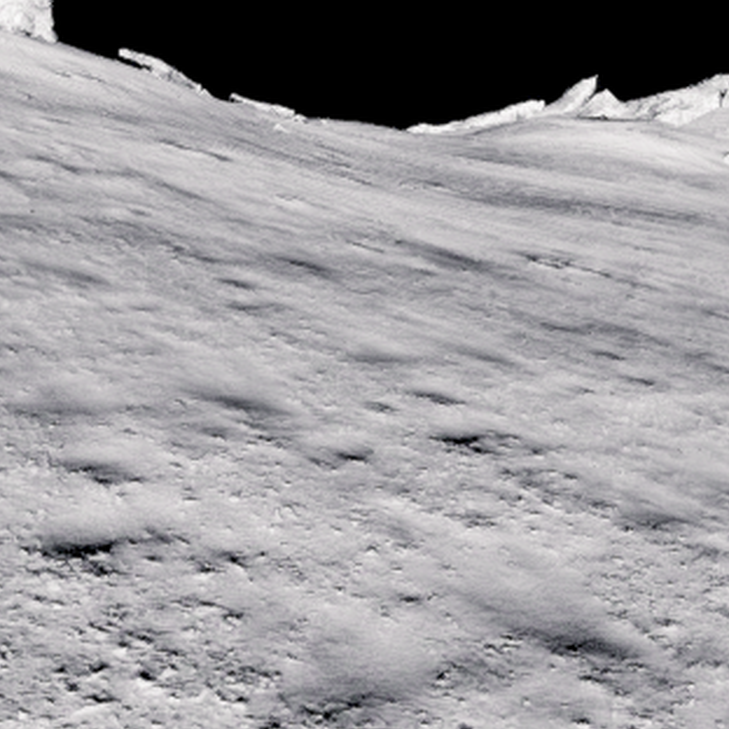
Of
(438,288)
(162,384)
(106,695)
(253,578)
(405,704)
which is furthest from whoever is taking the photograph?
(438,288)

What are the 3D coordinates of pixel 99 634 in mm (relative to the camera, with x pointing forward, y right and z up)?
(4552, -1597, -1654)

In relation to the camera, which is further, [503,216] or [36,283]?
[503,216]

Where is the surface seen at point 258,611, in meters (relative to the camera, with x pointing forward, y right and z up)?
(4.98, -0.70, -1.67)

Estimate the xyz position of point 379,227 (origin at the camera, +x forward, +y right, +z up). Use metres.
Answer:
(17.64, 0.42, 3.09)

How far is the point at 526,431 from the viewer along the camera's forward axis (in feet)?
28.0

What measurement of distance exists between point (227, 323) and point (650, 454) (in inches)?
221

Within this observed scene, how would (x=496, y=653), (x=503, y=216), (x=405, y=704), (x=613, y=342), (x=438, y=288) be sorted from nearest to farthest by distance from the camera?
(x=405, y=704)
(x=496, y=653)
(x=613, y=342)
(x=438, y=288)
(x=503, y=216)

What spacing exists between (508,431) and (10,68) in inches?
1056

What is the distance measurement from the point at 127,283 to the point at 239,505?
5.62 meters

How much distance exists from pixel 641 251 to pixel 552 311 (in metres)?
9.47

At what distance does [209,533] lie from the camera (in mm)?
5713

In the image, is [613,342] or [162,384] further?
[613,342]

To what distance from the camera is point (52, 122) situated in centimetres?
2225

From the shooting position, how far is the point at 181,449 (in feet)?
22.4

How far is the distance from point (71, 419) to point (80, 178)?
34.6 feet

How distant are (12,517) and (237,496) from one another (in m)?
1.65

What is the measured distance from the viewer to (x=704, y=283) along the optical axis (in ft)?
60.5

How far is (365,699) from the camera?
172 inches

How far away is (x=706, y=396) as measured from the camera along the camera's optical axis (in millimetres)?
10755

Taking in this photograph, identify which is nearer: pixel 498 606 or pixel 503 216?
pixel 498 606

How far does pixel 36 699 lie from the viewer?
402cm

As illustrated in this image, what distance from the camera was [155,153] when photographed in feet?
69.3
